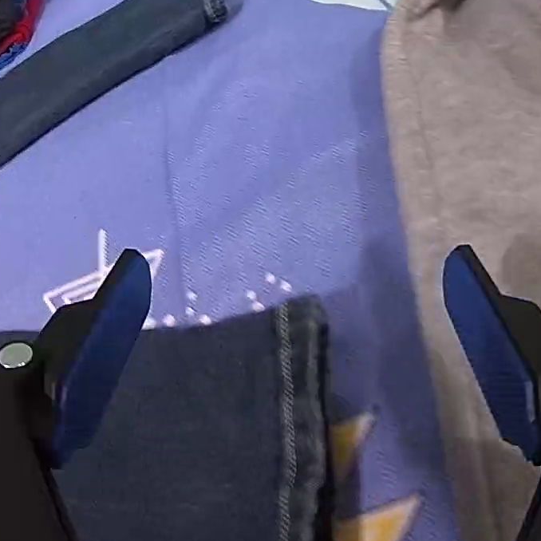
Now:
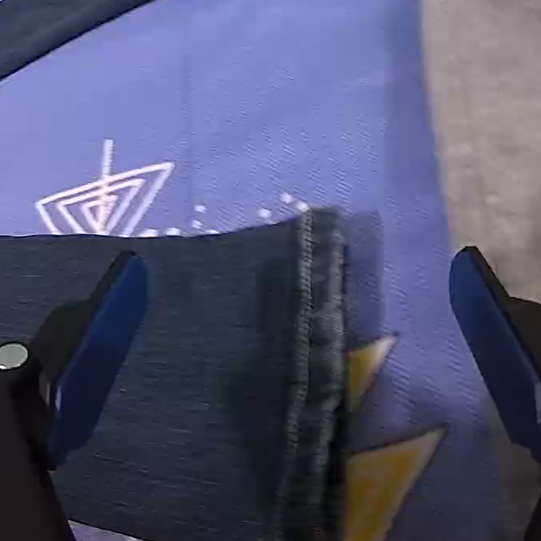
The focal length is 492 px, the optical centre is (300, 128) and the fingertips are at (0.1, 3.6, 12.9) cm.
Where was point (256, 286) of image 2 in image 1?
[244, 374]
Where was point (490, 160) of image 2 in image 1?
[456, 230]
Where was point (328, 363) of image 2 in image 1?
[311, 446]
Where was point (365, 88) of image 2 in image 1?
[335, 159]
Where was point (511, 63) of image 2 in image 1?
[475, 119]
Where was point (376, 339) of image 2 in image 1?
[358, 414]
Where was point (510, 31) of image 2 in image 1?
[473, 81]
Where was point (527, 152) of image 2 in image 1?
[494, 215]
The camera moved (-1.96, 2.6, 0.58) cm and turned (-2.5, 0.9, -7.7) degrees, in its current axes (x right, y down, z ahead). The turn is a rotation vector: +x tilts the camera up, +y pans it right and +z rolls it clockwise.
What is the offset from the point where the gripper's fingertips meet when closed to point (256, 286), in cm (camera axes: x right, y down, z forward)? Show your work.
In image 1: (244, 374)
Lens distortion: too large to triangulate
Depth by eye: about 16.1 cm
Right of the camera: about -1.5 cm
Down from the camera: about 5.4 cm
Offset = (right, down, depth) - fingertips = (-1.5, 5.4, 16.1) - (0.1, 3.6, 12.9) = (-1.6, 1.8, 3.2) cm
Is that point where the fingertips would close? no
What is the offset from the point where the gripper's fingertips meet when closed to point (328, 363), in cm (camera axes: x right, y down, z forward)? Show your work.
In image 1: (311, 446)
Lens distortion: too large to triangulate
Depth by eye: about 13.4 cm
Right of the camera: about 0.8 cm
Down from the camera: about 7.0 cm
Offset = (right, down, depth) - fingertips = (0.8, 7.0, 13.4) - (0.1, 3.6, 12.9) = (0.7, 3.4, 0.5) cm
Is that point where the fingertips would close? no
